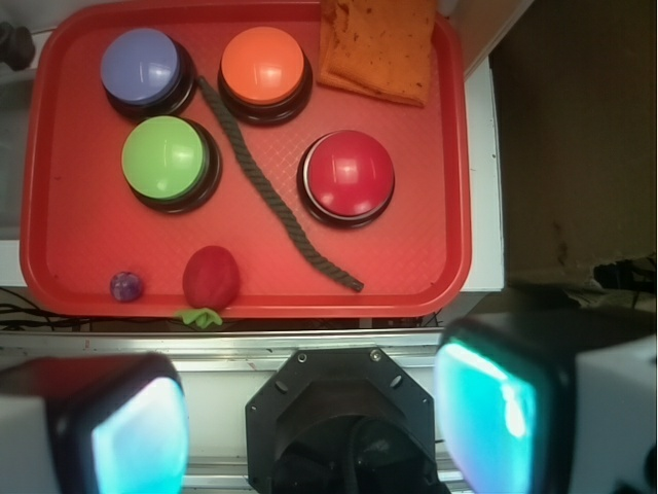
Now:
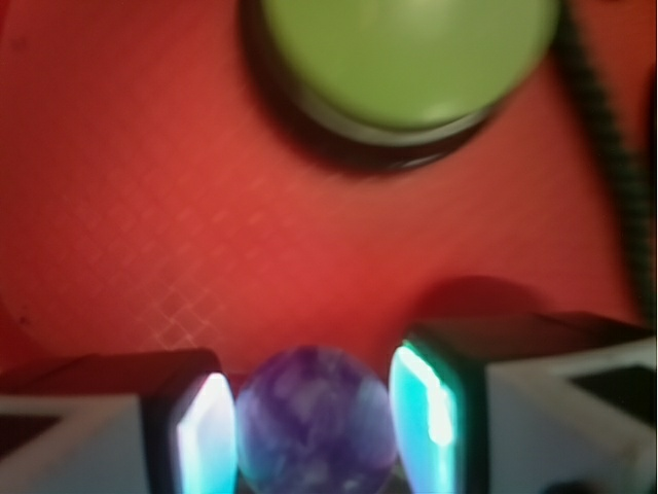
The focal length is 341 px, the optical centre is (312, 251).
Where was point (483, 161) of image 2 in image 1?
[219, 206]
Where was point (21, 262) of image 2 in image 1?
[56, 254]
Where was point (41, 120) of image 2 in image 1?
[67, 204]
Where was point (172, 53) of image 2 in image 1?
[110, 179]
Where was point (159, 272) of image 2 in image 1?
[105, 254]
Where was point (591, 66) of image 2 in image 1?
[258, 165]
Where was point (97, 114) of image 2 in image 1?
[85, 201]
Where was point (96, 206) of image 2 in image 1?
[84, 232]
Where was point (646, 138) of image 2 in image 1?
[296, 188]
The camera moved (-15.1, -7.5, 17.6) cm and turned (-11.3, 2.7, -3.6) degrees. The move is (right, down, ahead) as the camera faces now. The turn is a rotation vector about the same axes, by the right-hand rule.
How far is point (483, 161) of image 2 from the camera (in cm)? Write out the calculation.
In image 1: (219, 206)
Lens distortion: small
With the camera's turn undone = (219, 206) rotated by (11.3, -2.7, 3.6) degrees = (202, 127)
Disparity in x = 202 − 483 = -281 px
Pixels from centre = 202 − 312 = -110 px
Depth = (focal length × move right − pixels from centre × move ahead) / disparity = (341 × (-15.1) − (-110) × 17.6) / (-281) = (-5149.1 − (-1936)) / (-281) = -3213.1 / (-281) = 11.4 cm
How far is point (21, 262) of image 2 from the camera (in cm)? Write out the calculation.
In image 1: (56, 254)
Lens distortion: too large to triangulate
Depth ≈ 10.7 cm
